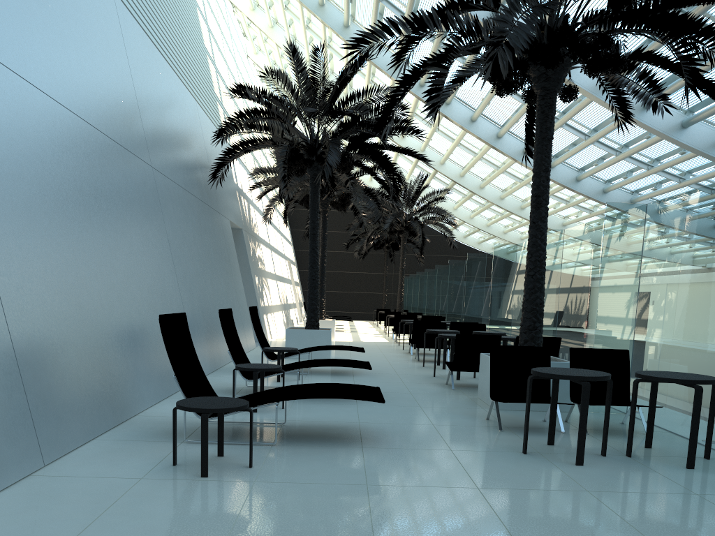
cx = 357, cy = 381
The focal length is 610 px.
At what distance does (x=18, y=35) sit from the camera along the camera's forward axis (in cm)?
554

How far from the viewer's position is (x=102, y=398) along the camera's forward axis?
587cm

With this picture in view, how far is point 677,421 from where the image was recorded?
6.69 metres

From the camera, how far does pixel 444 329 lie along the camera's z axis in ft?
42.4

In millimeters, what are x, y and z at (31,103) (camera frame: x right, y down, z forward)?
(-2968, -2525, 5536)

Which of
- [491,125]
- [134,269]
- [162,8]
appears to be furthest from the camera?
[491,125]

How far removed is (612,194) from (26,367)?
19.1 metres

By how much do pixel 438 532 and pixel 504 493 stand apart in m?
0.99

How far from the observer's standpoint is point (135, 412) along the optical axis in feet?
21.9

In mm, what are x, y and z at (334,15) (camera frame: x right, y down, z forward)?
(-710, -11121, 18478)

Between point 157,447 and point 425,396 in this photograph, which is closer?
point 157,447

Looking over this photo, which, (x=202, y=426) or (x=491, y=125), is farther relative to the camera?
(x=491, y=125)

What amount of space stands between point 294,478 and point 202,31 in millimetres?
16369

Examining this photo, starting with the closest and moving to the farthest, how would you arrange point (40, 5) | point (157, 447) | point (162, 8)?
point (157, 447), point (40, 5), point (162, 8)

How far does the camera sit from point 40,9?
6.14 m

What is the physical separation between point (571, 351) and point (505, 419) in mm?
1106

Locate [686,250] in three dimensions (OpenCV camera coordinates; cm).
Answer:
(358, -142, 663)

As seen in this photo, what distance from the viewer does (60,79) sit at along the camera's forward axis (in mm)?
6306

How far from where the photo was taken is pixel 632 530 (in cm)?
375

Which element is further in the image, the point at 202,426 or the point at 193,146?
the point at 193,146

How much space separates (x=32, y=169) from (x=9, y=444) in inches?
102

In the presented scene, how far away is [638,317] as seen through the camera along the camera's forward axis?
25.1 feet

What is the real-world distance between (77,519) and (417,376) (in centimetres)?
796
